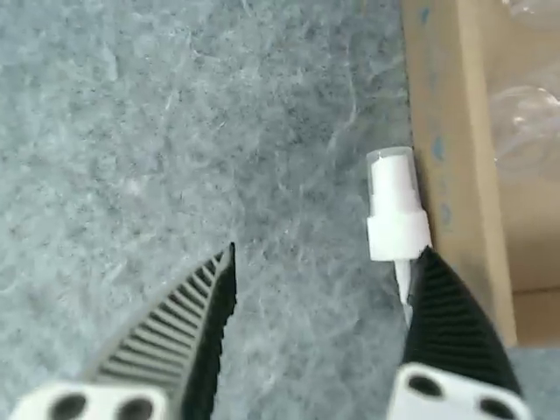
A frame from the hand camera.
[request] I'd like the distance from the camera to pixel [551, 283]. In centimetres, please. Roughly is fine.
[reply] roughly 16 centimeters
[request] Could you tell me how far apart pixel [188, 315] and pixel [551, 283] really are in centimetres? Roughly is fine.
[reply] roughly 15 centimeters
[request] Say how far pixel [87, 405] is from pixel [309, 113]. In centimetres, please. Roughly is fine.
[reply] roughly 14 centimeters
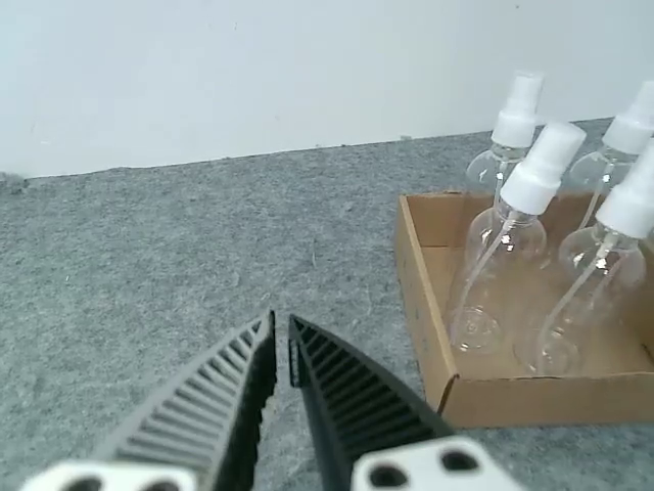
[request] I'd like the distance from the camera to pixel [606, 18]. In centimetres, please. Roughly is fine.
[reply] roughly 48 centimeters
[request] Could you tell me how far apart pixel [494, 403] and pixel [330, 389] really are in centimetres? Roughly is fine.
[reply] roughly 18 centimeters
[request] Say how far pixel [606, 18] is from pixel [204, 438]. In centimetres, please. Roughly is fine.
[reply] roughly 58 centimeters
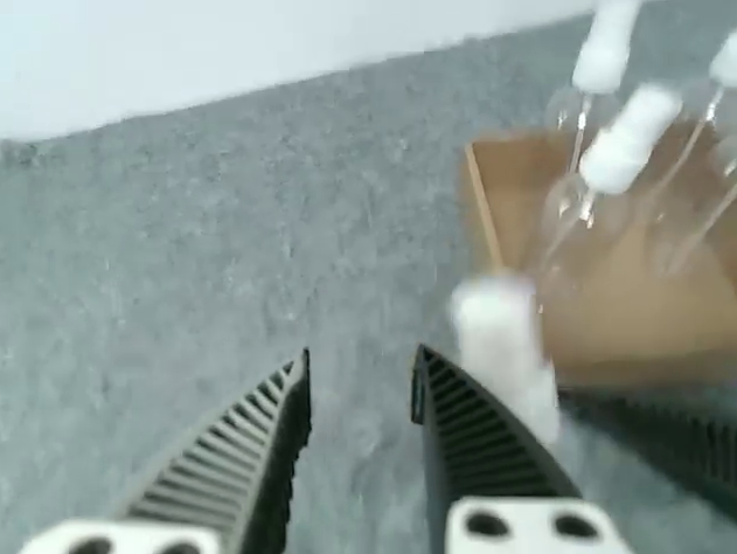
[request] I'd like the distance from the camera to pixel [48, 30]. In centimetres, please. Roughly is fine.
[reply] roughly 40 centimeters
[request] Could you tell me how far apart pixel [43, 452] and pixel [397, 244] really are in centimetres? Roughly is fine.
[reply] roughly 25 centimeters
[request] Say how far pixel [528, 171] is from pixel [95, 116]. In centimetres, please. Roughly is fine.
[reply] roughly 37 centimeters
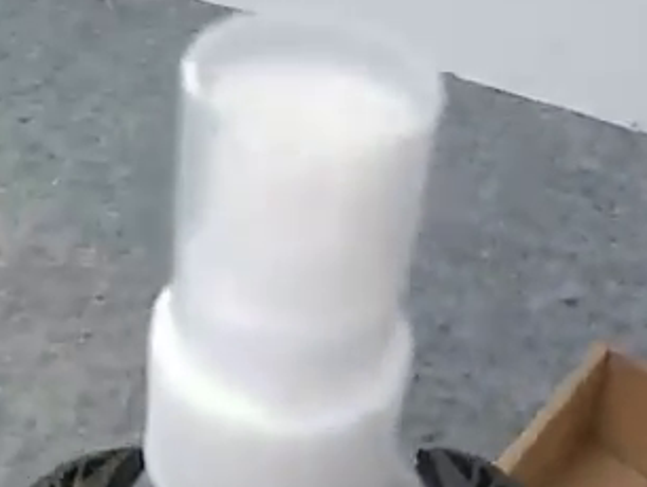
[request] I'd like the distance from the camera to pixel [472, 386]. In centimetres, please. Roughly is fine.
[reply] roughly 37 centimeters
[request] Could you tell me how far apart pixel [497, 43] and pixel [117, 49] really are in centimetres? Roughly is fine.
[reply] roughly 20 centimeters
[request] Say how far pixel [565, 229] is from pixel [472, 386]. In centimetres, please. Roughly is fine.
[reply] roughly 10 centimeters
